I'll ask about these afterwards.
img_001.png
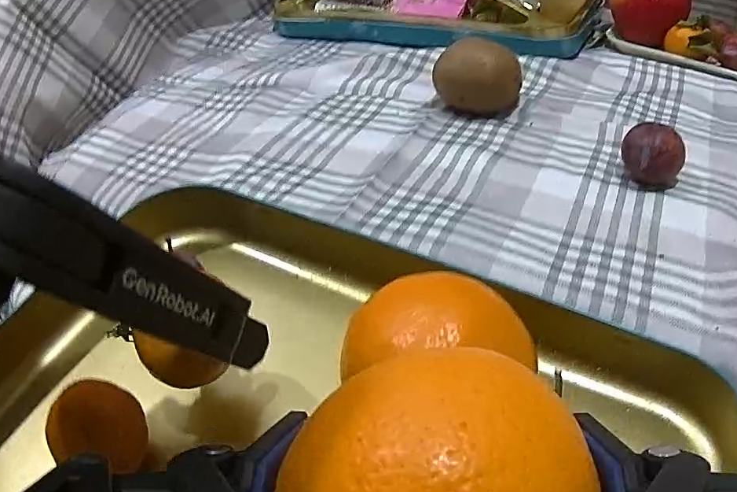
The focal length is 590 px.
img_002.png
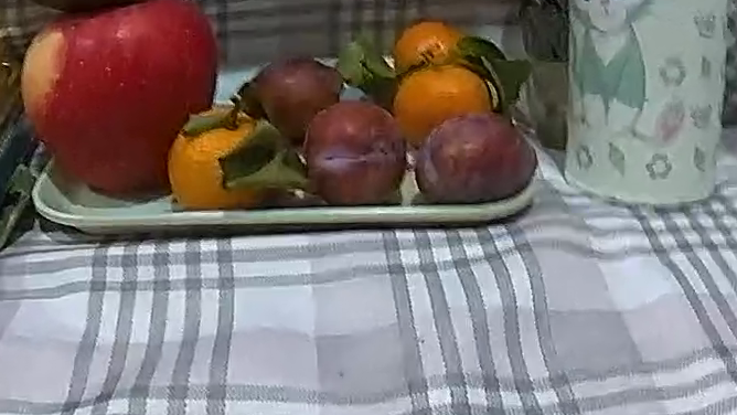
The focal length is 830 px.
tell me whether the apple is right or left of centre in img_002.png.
Left
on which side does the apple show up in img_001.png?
Right
